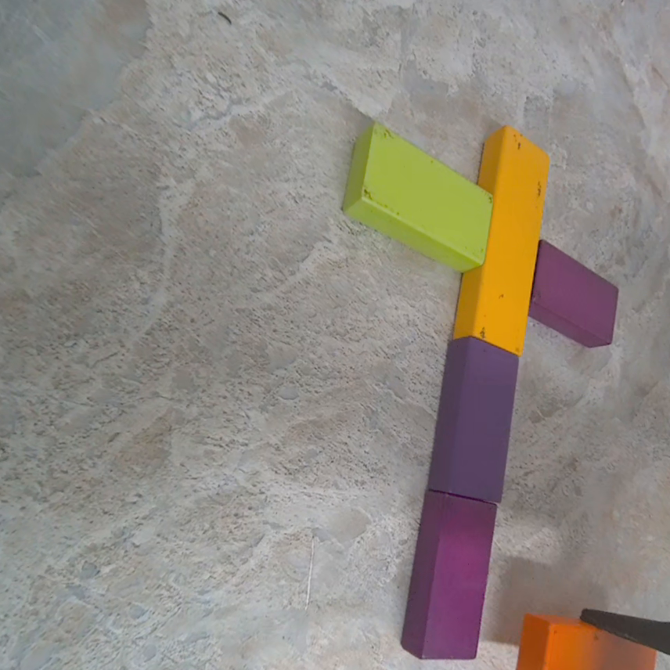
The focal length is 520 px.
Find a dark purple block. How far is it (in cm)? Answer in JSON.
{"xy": [473, 416], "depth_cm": 21.1}
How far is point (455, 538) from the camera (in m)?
0.203
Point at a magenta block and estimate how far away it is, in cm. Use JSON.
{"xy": [449, 575], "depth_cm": 20.1}
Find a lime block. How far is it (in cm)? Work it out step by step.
Pixel: (420, 196)
Endpoints: (351, 161), (486, 246)
Span in the image = sqrt((486 - 351)**2 + (246 - 161)**2) = 160 px
Real span ~ 6.2 cm
Depth = focal length * real span / span in the image = 520 * 6.2 / 160 = 20.1 cm
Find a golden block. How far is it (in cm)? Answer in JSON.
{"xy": [506, 243], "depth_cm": 22.2}
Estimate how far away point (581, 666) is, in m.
0.234
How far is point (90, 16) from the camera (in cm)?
15.3
